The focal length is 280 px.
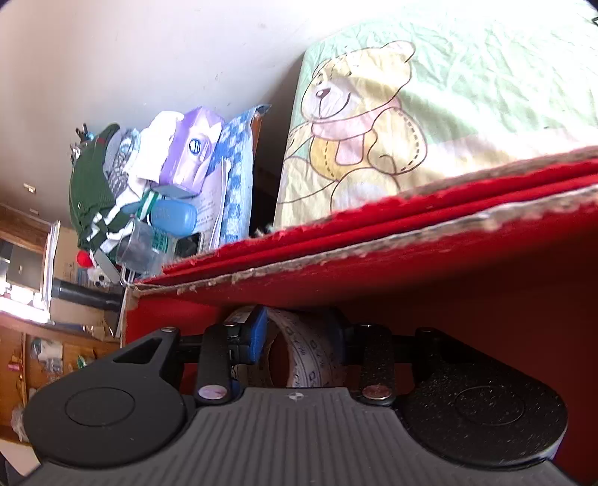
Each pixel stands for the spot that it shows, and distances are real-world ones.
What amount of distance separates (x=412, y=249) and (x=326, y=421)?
4.2 cm

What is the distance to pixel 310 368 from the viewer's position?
0.153m

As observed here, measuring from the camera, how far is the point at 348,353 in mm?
93

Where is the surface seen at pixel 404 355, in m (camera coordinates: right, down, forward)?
(0.037, 0.038, 0.085)

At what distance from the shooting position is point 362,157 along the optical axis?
0.235 meters

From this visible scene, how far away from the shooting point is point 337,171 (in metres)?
0.248

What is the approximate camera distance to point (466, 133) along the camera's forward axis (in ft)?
0.574

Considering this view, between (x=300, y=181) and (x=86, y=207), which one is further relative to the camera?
(x=86, y=207)

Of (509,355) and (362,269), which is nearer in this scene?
(362,269)

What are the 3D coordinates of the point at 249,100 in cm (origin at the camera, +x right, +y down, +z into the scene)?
(-9.4, -28.5, 49.9)

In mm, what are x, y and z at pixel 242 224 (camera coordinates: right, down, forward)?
(-71, -25, 358)

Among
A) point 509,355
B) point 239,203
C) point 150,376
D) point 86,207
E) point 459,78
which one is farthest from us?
point 86,207

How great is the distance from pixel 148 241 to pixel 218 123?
0.240 metres

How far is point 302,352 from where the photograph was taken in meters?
0.153

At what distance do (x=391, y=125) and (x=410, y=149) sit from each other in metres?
0.036

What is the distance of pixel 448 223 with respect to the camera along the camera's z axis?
0.167 ft

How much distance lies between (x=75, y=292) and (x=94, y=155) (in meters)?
0.444

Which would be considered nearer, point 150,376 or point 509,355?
point 150,376

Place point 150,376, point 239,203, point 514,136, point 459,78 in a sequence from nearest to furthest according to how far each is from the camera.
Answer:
point 150,376, point 514,136, point 459,78, point 239,203

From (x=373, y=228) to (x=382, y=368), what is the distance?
3.7 centimetres

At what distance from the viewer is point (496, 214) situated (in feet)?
0.146

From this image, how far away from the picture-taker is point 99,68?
1.250 feet

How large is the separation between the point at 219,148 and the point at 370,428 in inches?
18.46
